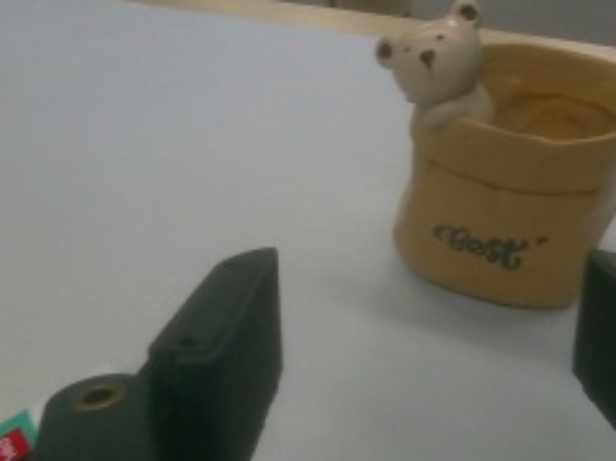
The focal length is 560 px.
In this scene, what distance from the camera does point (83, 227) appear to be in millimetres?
283

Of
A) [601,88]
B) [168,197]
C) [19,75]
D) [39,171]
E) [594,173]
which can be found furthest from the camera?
[19,75]

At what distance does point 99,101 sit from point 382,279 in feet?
0.814

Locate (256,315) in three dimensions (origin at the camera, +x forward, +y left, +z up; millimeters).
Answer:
(84, 7, -13)

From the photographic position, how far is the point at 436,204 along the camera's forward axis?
194mm

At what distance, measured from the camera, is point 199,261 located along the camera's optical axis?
10.02 inches

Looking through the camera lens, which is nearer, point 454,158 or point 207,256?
point 454,158

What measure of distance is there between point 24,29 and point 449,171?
0.453 meters

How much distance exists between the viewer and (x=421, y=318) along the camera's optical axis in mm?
213

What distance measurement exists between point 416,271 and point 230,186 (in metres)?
0.117

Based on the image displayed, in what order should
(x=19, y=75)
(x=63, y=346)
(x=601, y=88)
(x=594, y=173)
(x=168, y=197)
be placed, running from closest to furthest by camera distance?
(x=594, y=173) < (x=601, y=88) < (x=63, y=346) < (x=168, y=197) < (x=19, y=75)

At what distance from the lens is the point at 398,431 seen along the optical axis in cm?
17.8

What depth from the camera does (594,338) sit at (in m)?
0.092

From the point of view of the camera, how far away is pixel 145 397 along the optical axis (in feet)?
0.219

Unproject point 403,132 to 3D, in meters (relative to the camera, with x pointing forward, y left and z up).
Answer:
(0.316, -0.055, 0.056)

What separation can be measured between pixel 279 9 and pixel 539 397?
1.547 feet

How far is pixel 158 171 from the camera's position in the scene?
1.032 ft

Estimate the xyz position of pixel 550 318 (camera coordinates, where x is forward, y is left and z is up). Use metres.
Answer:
(0.204, -0.093, -0.033)

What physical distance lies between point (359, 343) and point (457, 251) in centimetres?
5.0

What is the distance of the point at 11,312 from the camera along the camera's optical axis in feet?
0.802

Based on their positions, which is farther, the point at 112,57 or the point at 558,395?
the point at 112,57

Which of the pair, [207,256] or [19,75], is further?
[19,75]

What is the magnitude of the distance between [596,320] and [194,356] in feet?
0.220
